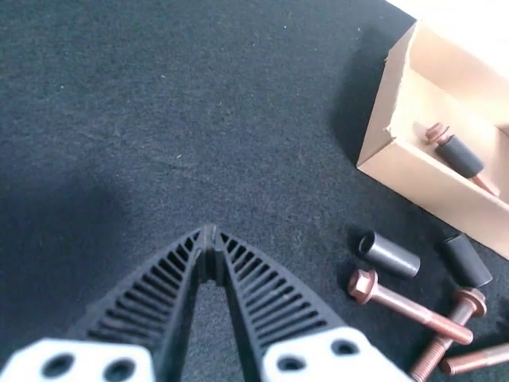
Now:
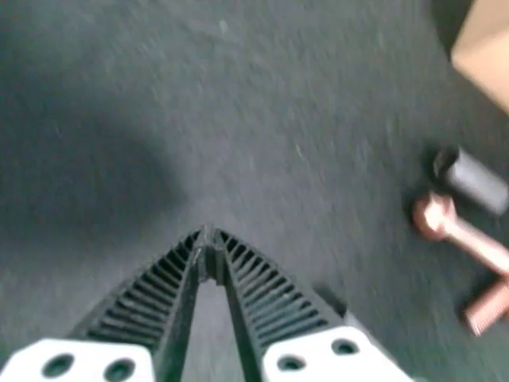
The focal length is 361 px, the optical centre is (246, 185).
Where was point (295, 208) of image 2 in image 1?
hidden
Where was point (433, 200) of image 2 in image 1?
[360, 274]
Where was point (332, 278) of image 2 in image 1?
hidden
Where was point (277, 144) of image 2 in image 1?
hidden
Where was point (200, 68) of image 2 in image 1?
[163, 188]
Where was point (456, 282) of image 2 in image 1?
[399, 347]
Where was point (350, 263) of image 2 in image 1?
hidden
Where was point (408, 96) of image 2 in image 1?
[328, 196]
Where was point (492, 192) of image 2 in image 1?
[407, 263]
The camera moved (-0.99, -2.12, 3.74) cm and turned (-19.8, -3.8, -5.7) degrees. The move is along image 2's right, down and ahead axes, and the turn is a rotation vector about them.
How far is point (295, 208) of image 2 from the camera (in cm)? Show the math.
In image 1: hidden, so can't triangulate
Depth by eye ≈ 16.0 cm
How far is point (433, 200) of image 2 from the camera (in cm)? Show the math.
In image 1: (360, 274)
Lens distortion: small
Corrected for the turn = (360, 274) rotated by (19.8, 3.8, 5.7) degrees = (380, 160)
Parallax in x = 380 − 433 = -53 px
Pixels from centre = 380 − 246 = 134 px
Depth = (focal length × move right − pixels from centre × move ahead) ÷ parallax = (361 × (-0.99) − 134 × 3.74) ÷ (-53) = (-357.39 − 501.16) ÷ (-53) = -858.55 ÷ (-53) = 16.2 cm
